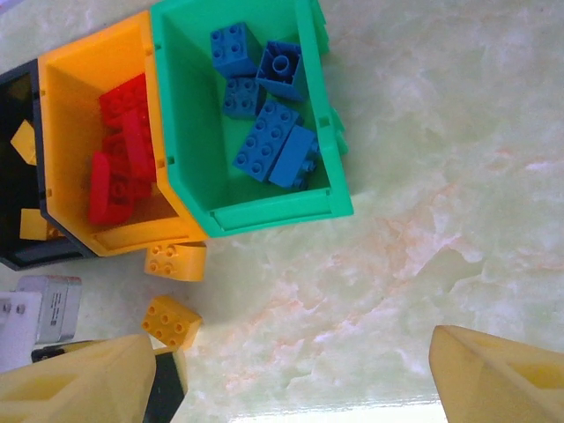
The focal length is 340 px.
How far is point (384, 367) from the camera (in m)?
0.267
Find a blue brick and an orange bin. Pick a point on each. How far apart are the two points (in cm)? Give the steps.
Blue brick: pixel (257, 156), depth ≈ 28.4 cm
Orange bin: pixel (89, 66), depth ≈ 30.4 cm
Difference across the image ≈ 17.4 cm
Depth difference = 30.4 - 28.4 = 2.0 cm
Distance = √(difference across the image² + depth difference²) = √(17.4² + 2.0²) = 17.5 cm
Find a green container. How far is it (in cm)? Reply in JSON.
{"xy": [233, 211], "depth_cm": 26.5}
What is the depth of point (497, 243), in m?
0.246
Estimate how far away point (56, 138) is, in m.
0.291
